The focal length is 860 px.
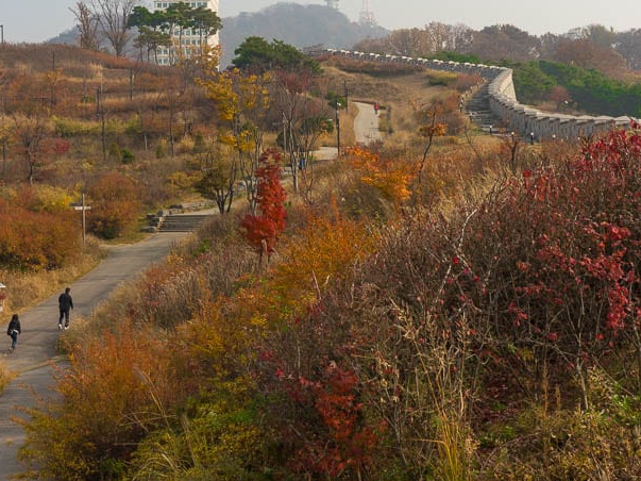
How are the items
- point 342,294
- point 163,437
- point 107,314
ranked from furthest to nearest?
point 107,314
point 163,437
point 342,294

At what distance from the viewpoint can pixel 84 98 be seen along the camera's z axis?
58.5m

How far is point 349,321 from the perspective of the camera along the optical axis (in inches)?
255

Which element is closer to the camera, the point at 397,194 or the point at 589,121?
the point at 397,194

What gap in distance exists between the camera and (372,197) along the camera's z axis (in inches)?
824

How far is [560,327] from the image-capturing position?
6.40m

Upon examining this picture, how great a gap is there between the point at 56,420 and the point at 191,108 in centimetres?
4460

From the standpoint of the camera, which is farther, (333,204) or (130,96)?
(130,96)

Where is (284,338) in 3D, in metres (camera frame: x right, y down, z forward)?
(-0.30, 0.82, 7.20)

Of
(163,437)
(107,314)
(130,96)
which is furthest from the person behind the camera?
(130,96)

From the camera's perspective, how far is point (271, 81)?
47527 millimetres

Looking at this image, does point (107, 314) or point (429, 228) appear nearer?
point (429, 228)

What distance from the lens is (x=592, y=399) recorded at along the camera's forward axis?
5844mm

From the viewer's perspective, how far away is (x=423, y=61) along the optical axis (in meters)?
70.9

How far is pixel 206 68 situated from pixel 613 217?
53646mm

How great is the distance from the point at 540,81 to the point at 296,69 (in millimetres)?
18550

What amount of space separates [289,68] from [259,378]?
54969 millimetres

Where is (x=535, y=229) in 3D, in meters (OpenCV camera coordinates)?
(1.69, -0.09, 6.77)

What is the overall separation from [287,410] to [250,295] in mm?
5329

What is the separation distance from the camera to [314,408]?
20.6 feet

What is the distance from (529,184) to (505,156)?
982 cm

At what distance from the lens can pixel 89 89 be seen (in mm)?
61276

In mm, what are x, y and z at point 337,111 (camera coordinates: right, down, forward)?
(1008, -7673, 50505)
